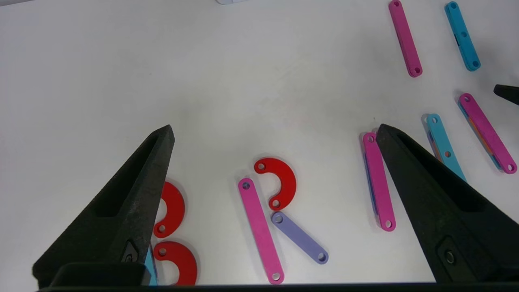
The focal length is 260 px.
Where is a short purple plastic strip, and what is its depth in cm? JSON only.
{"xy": [282, 221], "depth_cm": 32.8}
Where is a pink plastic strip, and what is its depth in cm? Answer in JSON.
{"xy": [273, 267], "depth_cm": 31.2}
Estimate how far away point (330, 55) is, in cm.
38.3
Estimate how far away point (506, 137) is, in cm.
38.4
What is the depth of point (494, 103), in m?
0.39
